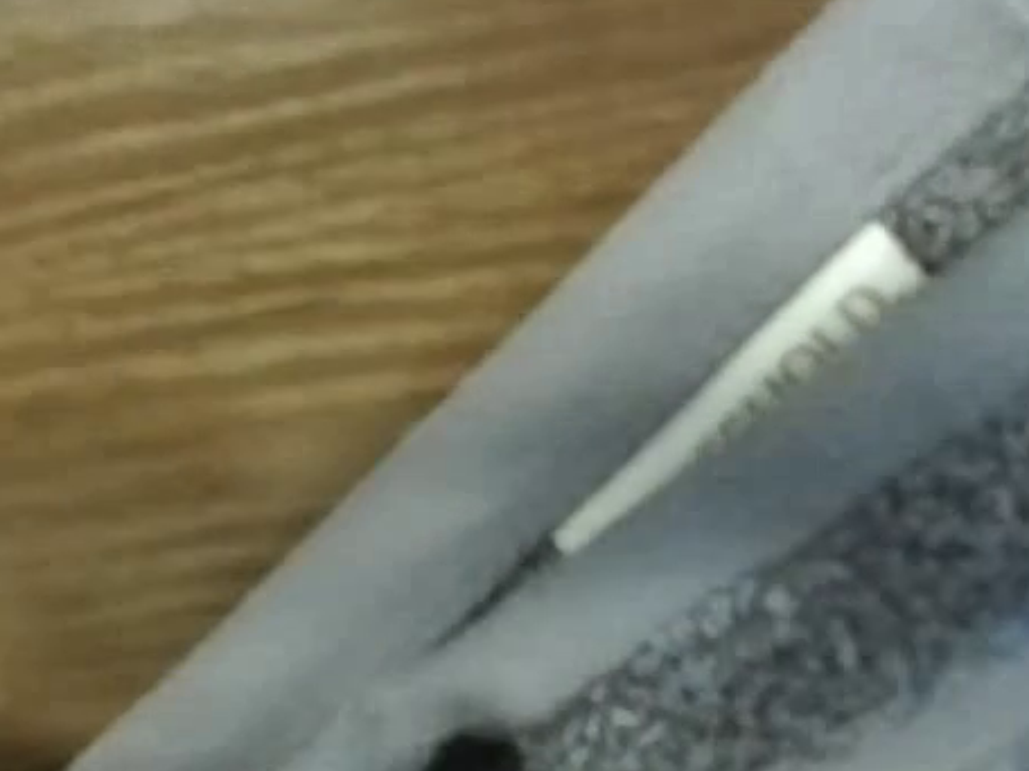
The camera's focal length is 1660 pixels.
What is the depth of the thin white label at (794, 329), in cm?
15.1
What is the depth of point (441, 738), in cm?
15.7
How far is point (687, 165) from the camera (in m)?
0.15
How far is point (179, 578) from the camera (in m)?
0.17
